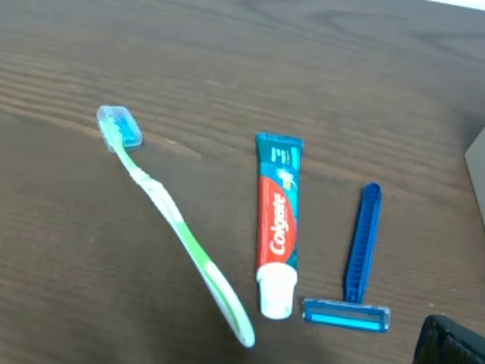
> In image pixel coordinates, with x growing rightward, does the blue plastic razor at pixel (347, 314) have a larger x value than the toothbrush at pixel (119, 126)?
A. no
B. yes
B.
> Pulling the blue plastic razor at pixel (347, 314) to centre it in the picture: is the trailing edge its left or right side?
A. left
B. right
B.
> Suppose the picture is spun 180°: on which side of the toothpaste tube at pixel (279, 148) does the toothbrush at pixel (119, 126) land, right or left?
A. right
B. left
A.
